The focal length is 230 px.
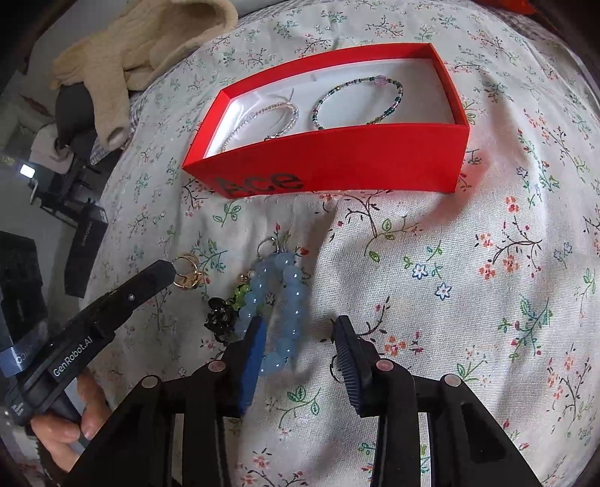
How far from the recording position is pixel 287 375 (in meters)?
0.125

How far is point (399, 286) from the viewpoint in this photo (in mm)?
117

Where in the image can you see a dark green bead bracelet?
(356, 99)

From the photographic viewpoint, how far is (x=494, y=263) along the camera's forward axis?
9.8 cm

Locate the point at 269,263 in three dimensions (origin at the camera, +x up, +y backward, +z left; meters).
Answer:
(0.000, -0.158, 0.022)

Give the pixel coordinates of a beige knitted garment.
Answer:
(142,45)

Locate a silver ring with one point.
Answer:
[268,244]

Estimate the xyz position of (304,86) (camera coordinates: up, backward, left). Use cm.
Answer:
(13.6, -13.9, -0.3)

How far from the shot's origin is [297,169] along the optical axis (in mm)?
130

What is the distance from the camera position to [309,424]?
0.112 m

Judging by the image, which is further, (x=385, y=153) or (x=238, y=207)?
(x=238, y=207)

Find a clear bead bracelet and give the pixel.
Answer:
(270, 116)

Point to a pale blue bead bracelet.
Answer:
(288, 299)

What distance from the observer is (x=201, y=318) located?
17.1 centimetres

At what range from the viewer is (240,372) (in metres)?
0.078

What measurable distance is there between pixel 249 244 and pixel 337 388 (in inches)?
4.64

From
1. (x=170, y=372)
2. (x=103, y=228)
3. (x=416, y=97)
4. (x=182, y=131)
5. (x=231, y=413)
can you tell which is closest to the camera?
(x=231, y=413)

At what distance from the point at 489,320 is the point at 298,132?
0.527ft

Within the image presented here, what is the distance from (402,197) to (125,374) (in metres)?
0.325

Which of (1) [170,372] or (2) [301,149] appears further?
(1) [170,372]

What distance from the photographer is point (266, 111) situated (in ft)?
0.501

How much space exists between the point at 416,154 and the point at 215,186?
0.146m
